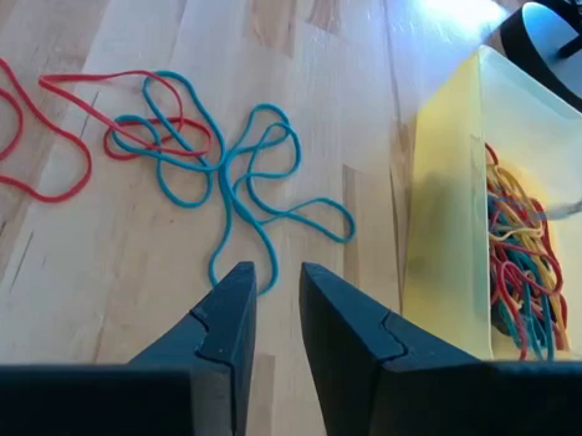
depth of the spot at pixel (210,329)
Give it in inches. 2.6 inches
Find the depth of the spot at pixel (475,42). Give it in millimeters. 474 millimeters
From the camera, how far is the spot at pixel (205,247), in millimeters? 215 millimeters
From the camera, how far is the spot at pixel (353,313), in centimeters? 7.8 centimeters
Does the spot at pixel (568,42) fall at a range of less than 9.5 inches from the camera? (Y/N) N
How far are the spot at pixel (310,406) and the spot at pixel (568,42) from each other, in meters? 0.542 meters
